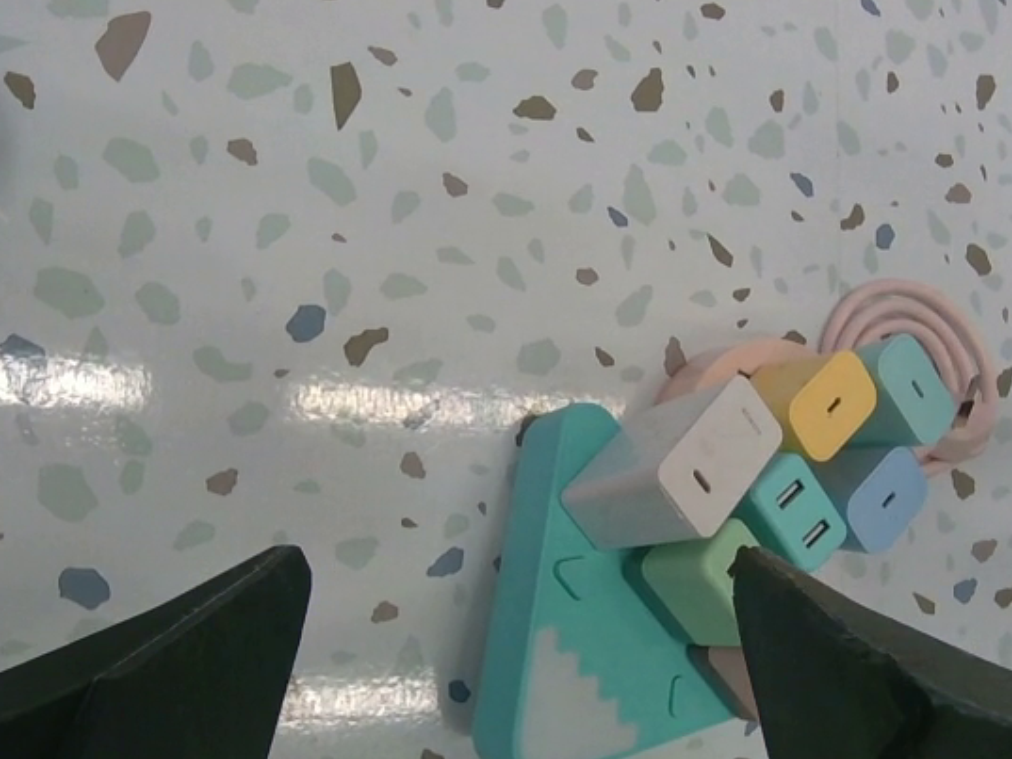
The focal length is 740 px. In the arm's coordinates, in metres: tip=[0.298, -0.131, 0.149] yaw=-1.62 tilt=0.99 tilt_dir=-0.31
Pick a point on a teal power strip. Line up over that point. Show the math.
Teal power strip: pixel (590, 684)
Going straight down, the gripper lands at: (398, 540)
Offset right in the picture ~ 0.059 m
Offset up in the picture ~ -0.048 m
Picture right, in the arm's axes = (cos(yaw), sin(yaw)) = (cos(-1.62), sin(-1.62)) = (-0.049, -0.999)
Picture up, in the arm's axes = (-sin(yaw), cos(yaw)) = (0.999, -0.049)
Move = offset right * picture right + offset up * picture up = 0.059 * (-0.049, -0.999) + (-0.048) * (0.999, -0.049) = (-0.051, -0.057) m
Target = tip + move = (0.298, -0.131) + (-0.051, -0.057) = (0.247, -0.188) m
Length of the move = sqrt((-0.051)**2 + (-0.057)**2) = 0.076 m
Lined up already (within 0.02 m)? 0.076 >= 0.02, so no
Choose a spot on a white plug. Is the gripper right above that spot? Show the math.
White plug: pixel (683, 462)
Going straight down, the gripper lands at: (398, 540)
Offset right in the picture ~ 0.069 m
Offset up in the picture ~ 0.025 m
Picture right, in the arm's axes = (cos(yaw), sin(yaw)) = (cos(-1.62), sin(-1.62)) = (-0.049, -0.999)
Picture up, in the arm's axes = (-sin(yaw), cos(yaw)) = (0.999, -0.049)
Move = offset right * picture right + offset up * picture up = 0.069 * (-0.049, -0.999) + 0.025 * (0.999, -0.049) = (0.022, -0.070) m
Target = tip + move = (0.298, -0.131) + (0.022, -0.070) = (0.320, -0.201) m
Length of the move = sqrt(0.022**2 + (-0.070)**2) = 0.073 m
Lined up (within 0.02 m)? 0.073 >= 0.02, so no
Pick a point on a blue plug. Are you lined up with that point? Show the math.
Blue plug: pixel (875, 486)
Going straight down, the gripper lands at: (398, 540)
Offset right in the picture ~ 0.164 m
Offset up in the picture ~ 0.020 m
Picture right, in the arm's axes = (cos(yaw), sin(yaw)) = (cos(-1.62), sin(-1.62)) = (-0.049, -0.999)
Picture up, in the arm's axes = (-sin(yaw), cos(yaw)) = (0.999, -0.049)
Move = offset right * picture right + offset up * picture up = 0.164 * (-0.049, -0.999) + 0.020 * (0.999, -0.049) = (0.012, -0.165) m
Target = tip + move = (0.298, -0.131) + (0.012, -0.165) = (0.310, -0.296) m
Length of the move = sqrt(0.012**2 + (-0.165)**2) = 0.165 m
Lined up (within 0.02 m)? 0.165 >= 0.02, so no
